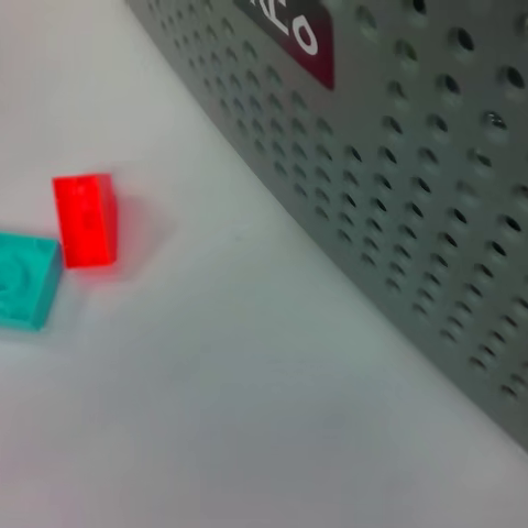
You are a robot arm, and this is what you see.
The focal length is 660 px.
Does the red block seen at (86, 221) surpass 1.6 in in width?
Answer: no
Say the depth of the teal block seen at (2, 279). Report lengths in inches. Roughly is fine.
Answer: The depth is 9 in.
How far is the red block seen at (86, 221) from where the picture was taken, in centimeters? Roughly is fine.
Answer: The camera is 23 cm from the red block seen at (86, 221).
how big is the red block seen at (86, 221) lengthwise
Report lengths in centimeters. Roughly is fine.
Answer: It comes to about 3 cm.
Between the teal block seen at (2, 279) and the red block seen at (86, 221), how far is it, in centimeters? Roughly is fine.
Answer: That's roughly 3 cm.
